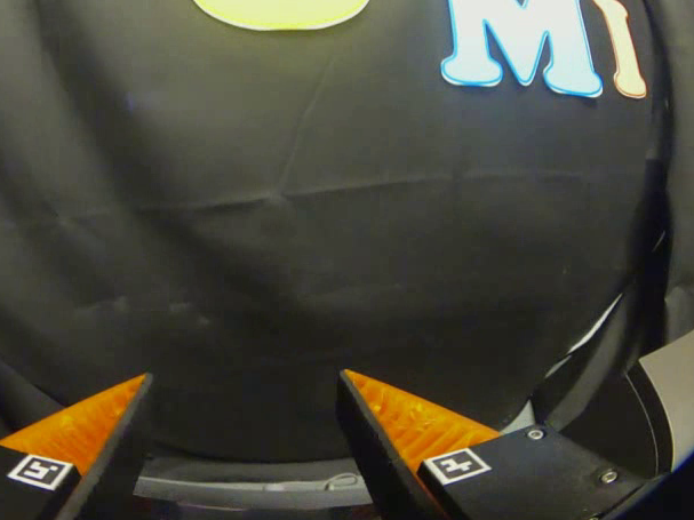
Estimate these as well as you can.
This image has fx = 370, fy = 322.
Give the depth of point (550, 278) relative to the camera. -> 76.5 centimetres
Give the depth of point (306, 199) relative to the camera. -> 55.1 centimetres
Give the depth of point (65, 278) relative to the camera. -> 44.3 centimetres
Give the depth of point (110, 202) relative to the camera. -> 43.5 centimetres
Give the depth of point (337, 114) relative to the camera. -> 50.9 centimetres
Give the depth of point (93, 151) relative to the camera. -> 39.3 centimetres
